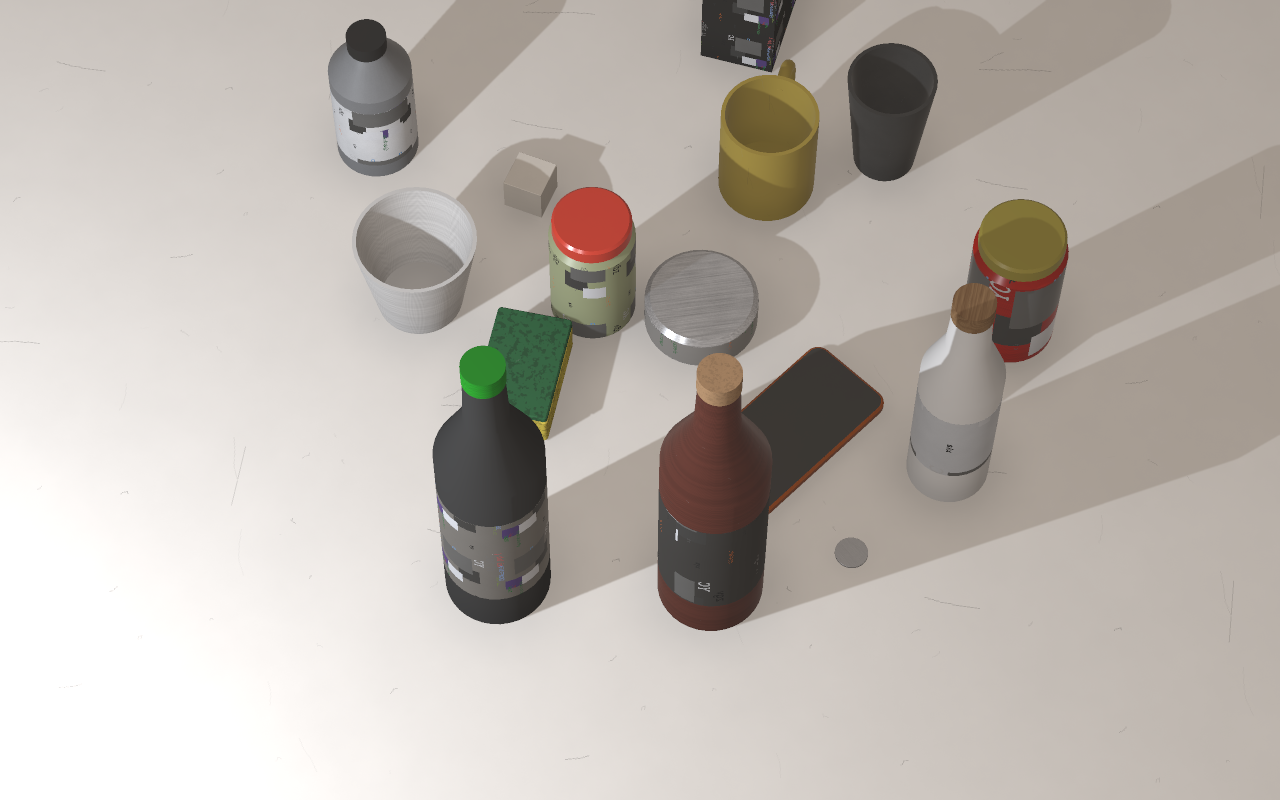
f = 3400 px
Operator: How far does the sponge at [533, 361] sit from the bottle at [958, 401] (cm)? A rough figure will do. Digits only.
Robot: 33
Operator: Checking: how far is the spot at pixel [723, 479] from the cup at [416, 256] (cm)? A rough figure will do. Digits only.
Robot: 42
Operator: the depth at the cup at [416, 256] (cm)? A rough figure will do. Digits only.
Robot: 257
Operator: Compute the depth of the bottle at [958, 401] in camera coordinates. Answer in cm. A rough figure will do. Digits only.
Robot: 235
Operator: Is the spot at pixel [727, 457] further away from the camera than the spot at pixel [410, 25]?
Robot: No.
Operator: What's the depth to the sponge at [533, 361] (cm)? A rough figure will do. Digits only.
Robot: 250
